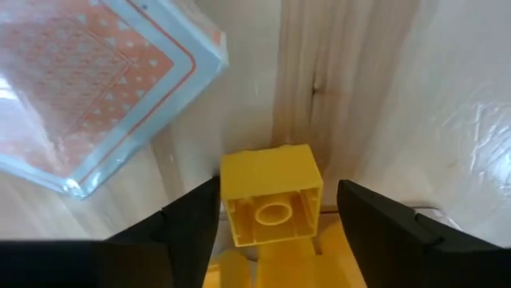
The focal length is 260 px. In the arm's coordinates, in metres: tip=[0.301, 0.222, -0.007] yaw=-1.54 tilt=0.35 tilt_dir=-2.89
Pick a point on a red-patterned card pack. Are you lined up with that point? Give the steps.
Red-patterned card pack: pixel (88, 80)
Going straight down, the gripper lands at: (279, 190)
Gap right in the picture ≈ -0.048 m
Gap up in the picture ≈ 0.060 m
Picture right, in the arm's axes = (cos(yaw), sin(yaw)) = (cos(-1.54), sin(-1.54)) = (0.031, -1.000)
Picture up, in the arm's axes = (-sin(yaw), cos(yaw)) = (1.000, 0.031)
Move = gap right * picture right + gap up * picture up = -0.048 * (0.031, -1.000) + 0.060 * (1.000, 0.031) = (0.059, 0.050) m
New position = tip + move = (0.301, 0.222) + (0.059, 0.050) = (0.360, 0.272) m
Distance to move = sqrt(0.059^2 + 0.050^2) = 0.077 m
Lined up (within 0.02 m)? 0.077 >= 0.02, so no
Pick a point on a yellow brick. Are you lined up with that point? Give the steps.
Yellow brick: pixel (271, 199)
Going straight down, the gripper lands at: (279, 190)
Gap right in the picture ≈ -0.007 m
Gap up in the picture ≈ 0.013 m, after correcting for the viewing angle (in raw pixels, the point is below the landing spot)
Picture right, in the arm's axes = (cos(yaw), sin(yaw)) = (cos(-1.54), sin(-1.54)) = (0.031, -1.000)
Picture up, in the arm's axes = (-sin(yaw), cos(yaw)) = (1.000, 0.031)
Move = gap right * picture right + gap up * picture up = -0.007 * (0.031, -1.000) + 0.013 * (1.000, 0.031) = (0.013, 0.007) m
New position = tip + move = (0.301, 0.222) + (0.013, 0.007) = (0.314, 0.229) m
Distance to move = sqrt(0.013^2 + 0.007^2) = 0.015 m
Lined up (within 0.02 m)? 0.015 < 0.02, so yes
